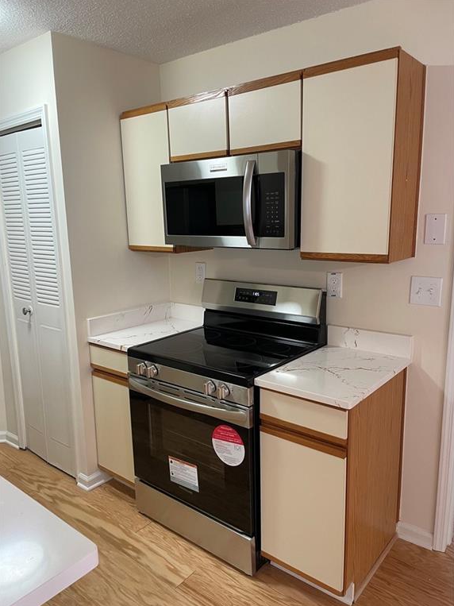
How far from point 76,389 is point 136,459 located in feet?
1.77

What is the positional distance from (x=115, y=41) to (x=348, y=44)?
1.17 m

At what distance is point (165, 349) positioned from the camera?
2250mm

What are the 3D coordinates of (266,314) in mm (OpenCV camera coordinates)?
(202, 61, 2404)

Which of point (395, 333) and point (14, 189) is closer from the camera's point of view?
point (395, 333)

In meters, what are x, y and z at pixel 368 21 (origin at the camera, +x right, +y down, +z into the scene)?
(0.59, -1.18, 1.96)

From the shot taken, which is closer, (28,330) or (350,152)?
(350,152)

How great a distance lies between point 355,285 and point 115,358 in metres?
1.26

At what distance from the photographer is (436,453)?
208 cm

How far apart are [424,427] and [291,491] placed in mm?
708

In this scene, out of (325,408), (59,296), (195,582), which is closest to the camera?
(325,408)

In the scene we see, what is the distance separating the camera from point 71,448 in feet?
8.92

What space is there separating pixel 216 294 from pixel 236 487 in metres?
1.08

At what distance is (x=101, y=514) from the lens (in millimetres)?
2442

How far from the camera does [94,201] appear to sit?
2.53 meters

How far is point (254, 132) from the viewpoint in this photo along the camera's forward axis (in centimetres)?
206

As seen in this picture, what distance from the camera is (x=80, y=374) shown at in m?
2.56

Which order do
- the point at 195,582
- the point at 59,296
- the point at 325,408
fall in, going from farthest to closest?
the point at 59,296 > the point at 195,582 > the point at 325,408

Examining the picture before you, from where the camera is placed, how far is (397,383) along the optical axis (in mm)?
2014

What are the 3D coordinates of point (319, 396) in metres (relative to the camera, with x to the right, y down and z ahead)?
(0.33, 0.33, 1.66)

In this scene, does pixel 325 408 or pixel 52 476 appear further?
pixel 52 476

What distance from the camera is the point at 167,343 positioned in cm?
236

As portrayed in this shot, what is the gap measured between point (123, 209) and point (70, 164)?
0.40 metres
